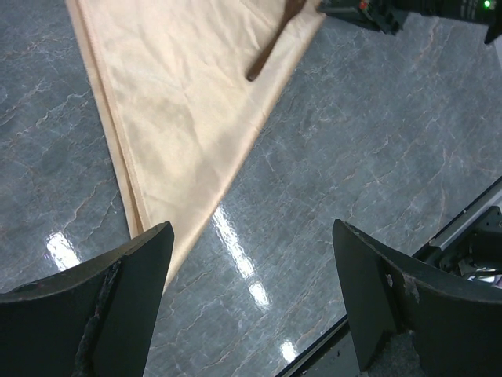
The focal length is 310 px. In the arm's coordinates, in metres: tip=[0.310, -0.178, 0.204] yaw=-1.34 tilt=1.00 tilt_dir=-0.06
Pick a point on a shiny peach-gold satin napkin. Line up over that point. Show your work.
Shiny peach-gold satin napkin: at (183, 117)
Going straight down, the gripper lands at: (179, 218)
Error right in the image ≈ 0.003 m
Error up in the image ≈ 0.107 m
Image right, in the arm's axes = (cos(yaw), sin(yaw)) = (cos(-1.34), sin(-1.34)) = (0.229, -0.973)
Image up, in the arm's axes = (-sin(yaw), cos(yaw)) = (0.973, 0.229)
Move = error right × image right + error up × image up = 0.003 × (0.229, -0.973) + 0.107 × (0.973, 0.229) = (0.105, 0.022) m
Target = tip + move = (0.310, -0.178) + (0.105, 0.022) = (0.415, -0.156) m
Distance to move = √(0.105² + 0.022²) = 0.107 m
Lined up already (within 0.02 m)? 0.107 ≥ 0.02, so no
